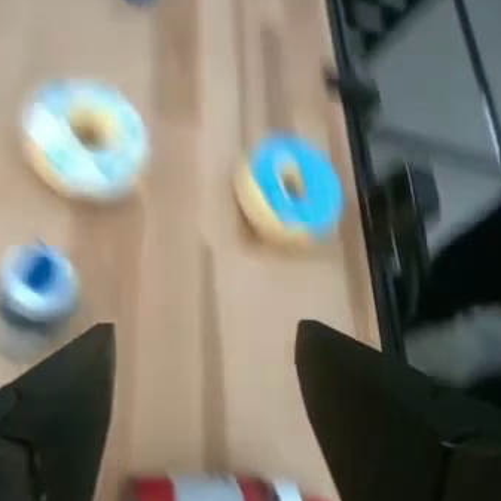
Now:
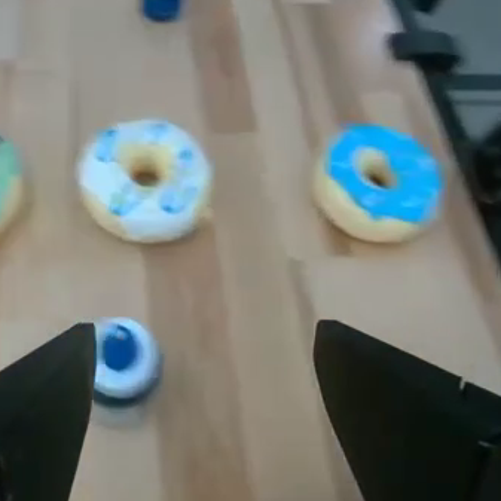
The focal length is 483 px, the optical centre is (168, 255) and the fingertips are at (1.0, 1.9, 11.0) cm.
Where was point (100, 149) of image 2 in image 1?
[51, 103]
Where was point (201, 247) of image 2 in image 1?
[127, 214]
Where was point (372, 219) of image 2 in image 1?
[282, 225]
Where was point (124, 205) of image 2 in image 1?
[66, 162]
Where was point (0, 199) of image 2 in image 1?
out of view
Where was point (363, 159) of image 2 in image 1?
[284, 171]
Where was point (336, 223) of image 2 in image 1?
[251, 221]
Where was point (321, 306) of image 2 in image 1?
[223, 293]
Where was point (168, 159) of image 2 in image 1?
[113, 128]
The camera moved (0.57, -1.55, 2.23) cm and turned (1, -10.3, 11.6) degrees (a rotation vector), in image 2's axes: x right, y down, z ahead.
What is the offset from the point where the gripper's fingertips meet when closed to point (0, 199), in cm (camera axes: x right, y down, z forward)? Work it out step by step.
In image 1: out of view, so can't triangulate
Depth by eye ≈ 27.8 cm
Right of the camera = (x − centre x) × depth / focal length = (0 − 168) × 27.8 / 483 = -9.7 cm
Down from the camera = (y − centre y) × depth / focal length = (199 − 255) × 27.8 / 483 = -3.2 cm
From the fingertips = (right, down, depth) − fingertips = (-9.7, -3.2, 27.8) − (1.0, 1.9, 11.0) = (-10.7, -5.1, 16.8) cm
Would the fingertips close on that exact spot? no
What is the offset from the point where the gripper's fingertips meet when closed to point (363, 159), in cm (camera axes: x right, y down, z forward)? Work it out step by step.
In image 1: (284, 171)
Lens distortion: small
Corrected for the turn = (284, 171) rotated by (-1, 10.3, -11.6) degrees = (360, 143)
Shift in y = 143 − 159 = -16 px
Pixels from centre = 143 − 255 = -112 px
Depth = (focal length × move down − pixels from centre × move ahead) / shift = (483 × (-1.55) − (-112) × 2.23) / (-16) = (-748.65 − (-249.76)) / (-16) = -498.89 / (-16) = 31.2 cm
Right of the camera = (x − centre x) × depth / focal length = (363 − 168) × 31.2 / 483 = 12.6 cm
Down from the camera = (y − centre y) × depth / focal length = (159 − 255) × 31.2 / 483 = -6.2 cm
From the fingertips = (right, down, depth) − fingertips = (12.6, -6.2, 31.2) − (1.0, 1.9, 11.0) = (11.6, -8.1, 20.2) cm
Would the fingertips close on that exact spot? no
